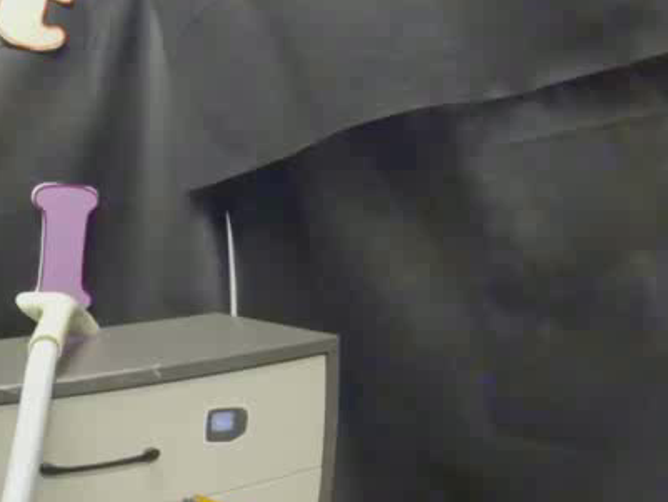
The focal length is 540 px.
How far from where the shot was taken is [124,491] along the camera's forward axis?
42.2 cm

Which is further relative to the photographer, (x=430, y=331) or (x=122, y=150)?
(x=122, y=150)

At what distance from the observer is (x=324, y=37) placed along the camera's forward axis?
761mm

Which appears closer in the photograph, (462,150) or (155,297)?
(462,150)

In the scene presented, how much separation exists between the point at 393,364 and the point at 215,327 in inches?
11.25

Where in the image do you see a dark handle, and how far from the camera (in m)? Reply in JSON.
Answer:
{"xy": [102, 461], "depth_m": 0.412}

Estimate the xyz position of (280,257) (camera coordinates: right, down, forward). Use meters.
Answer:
(-0.098, 0.014, 0.978)

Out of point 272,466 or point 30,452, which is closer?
point 30,452

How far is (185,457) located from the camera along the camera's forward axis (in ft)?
1.50

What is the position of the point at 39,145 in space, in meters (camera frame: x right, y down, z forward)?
(-0.551, -0.248, 0.912)

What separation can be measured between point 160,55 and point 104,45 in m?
0.13

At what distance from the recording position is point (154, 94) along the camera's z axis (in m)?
1.04

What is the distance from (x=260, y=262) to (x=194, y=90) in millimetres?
408

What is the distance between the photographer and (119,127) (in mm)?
1024

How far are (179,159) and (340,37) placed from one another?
482mm

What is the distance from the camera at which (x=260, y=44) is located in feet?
2.83

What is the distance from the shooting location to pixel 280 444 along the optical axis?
0.52 metres

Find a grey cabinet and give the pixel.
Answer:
[145,357]

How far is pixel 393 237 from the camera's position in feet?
2.61
